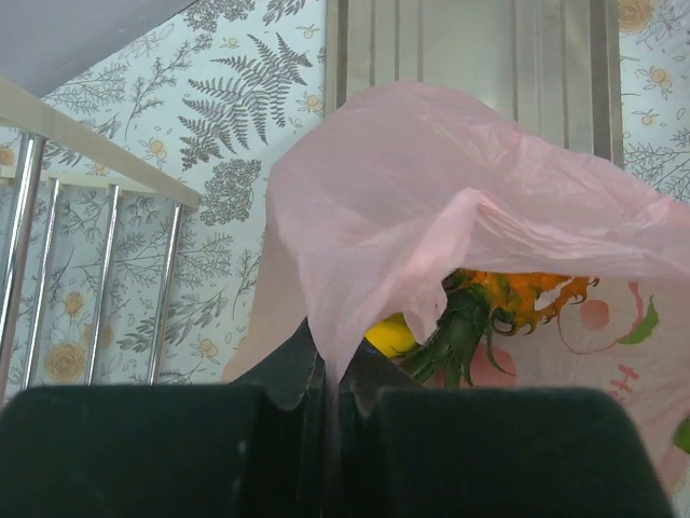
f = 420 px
### Distance of the surface at (112, 160) from the lens, in inches? Answer in a sentence.
The camera is 10.3 inches from the surface at (112, 160).

### Distance of the surface at (201, 297) from the lens, in inches? Answer in a sentence.
The camera is 15.2 inches from the surface at (201, 297).

### Distance of the surface at (210, 132) from the lens, in inches? Answer in a sentence.
The camera is 15.7 inches from the surface at (210, 132).

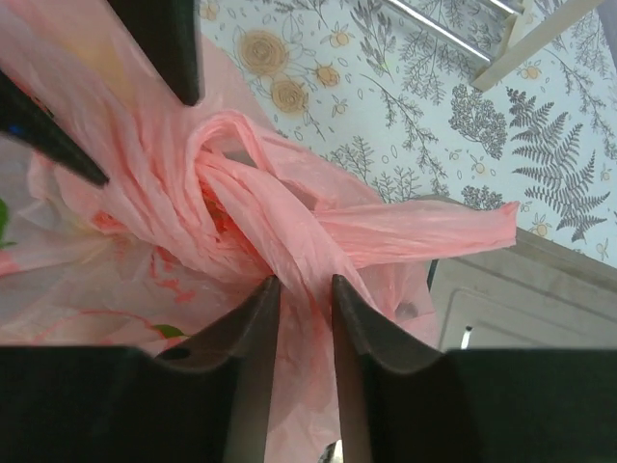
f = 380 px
### Distance of the surface at (111, 69) from the lens, in inches? Answer in a sentence.
The camera is 5.9 inches from the surface at (111, 69).

### Distance of the surface at (539, 198) from the lens, in inches? Answer in a sentence.
The camera is 13.6 inches from the surface at (539, 198).

### Distance of the surface at (22, 316) from the lens, in inches? Answer in a sentence.
The camera is 6.3 inches from the surface at (22, 316).

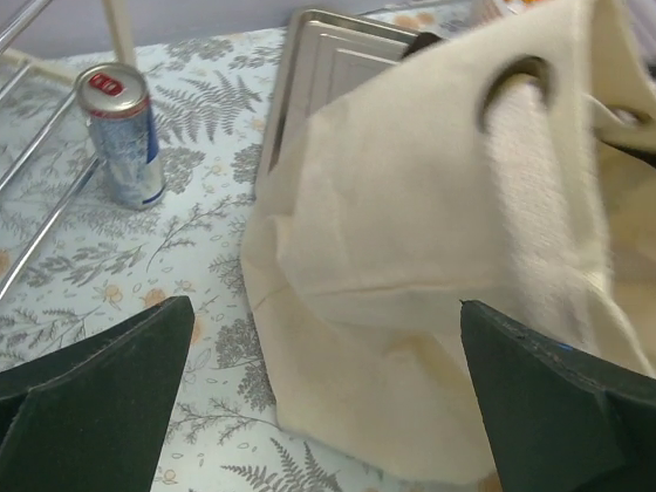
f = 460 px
### Distance of the surface at (36, 155) from the lens, in inches? Answer in a sentence.
The camera is 17.8 inches from the surface at (36, 155).

### Distance of the surface at (299, 397) from the lens, in inches? Answer in a sentence.
The camera is 15.2 inches from the surface at (299, 397).

### Distance of the surface at (226, 155) from the lens, in inches? Answer in a sentence.
The camera is 19.6 inches from the surface at (226, 155).

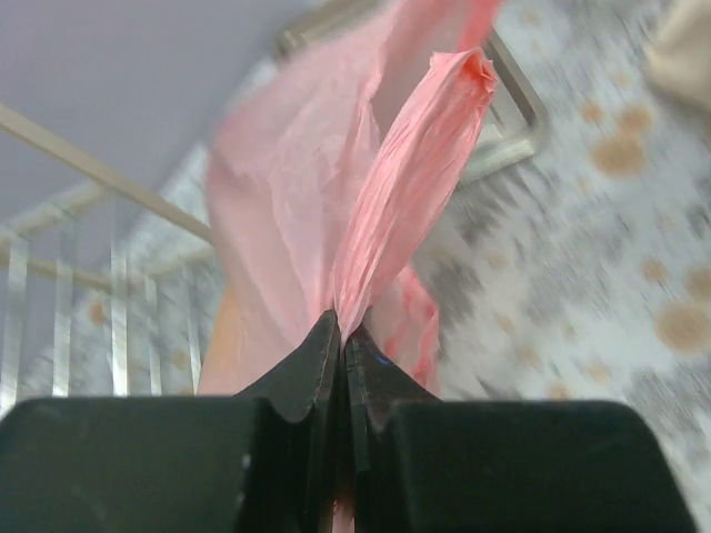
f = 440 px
### Distance of the surface at (459, 59) from the lens, in inches? Answer in a sentence.
The camera is 5.5 inches from the surface at (459, 59).

### Distance of the surface at (366, 371) from the lens, in inches? Answer in a sentence.
The camera is 3.6 inches from the surface at (366, 371).

### Distance of the surface at (408, 245) from the lens, in inches? Answer in a sentence.
The camera is 5.7 inches from the surface at (408, 245).

